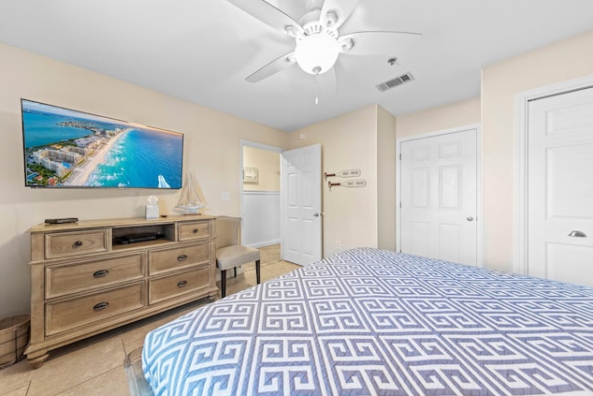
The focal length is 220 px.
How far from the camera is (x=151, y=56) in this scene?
6.14ft

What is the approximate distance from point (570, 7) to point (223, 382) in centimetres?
280

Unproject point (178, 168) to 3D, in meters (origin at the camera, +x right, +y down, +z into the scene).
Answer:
(-1.38, -0.34, 2.50)

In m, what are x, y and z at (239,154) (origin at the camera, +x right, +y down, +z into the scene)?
(-0.86, -0.65, 3.26)

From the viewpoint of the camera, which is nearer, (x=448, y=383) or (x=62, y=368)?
(x=448, y=383)

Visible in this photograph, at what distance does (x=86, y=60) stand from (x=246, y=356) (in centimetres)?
273

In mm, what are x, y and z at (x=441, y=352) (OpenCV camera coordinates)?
(458, 486, 679)

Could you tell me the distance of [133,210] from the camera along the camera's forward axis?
2.34 m

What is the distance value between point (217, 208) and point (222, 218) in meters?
0.23

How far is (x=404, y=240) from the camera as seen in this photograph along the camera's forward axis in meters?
3.26

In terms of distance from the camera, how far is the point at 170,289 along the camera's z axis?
207cm

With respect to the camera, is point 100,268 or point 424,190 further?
point 424,190

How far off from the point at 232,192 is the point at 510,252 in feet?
10.5

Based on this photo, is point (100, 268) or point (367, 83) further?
point (367, 83)

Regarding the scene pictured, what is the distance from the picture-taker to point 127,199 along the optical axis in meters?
2.30

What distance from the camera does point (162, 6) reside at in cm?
139

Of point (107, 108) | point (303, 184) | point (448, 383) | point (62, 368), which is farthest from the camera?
point (303, 184)

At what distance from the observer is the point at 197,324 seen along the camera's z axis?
0.83 metres

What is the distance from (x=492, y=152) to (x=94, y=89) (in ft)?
12.7

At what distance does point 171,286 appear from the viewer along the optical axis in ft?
6.82

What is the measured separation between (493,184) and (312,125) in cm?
248

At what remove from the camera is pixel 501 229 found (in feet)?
6.57

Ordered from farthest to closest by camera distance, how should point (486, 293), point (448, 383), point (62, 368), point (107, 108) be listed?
point (107, 108) > point (62, 368) > point (486, 293) > point (448, 383)
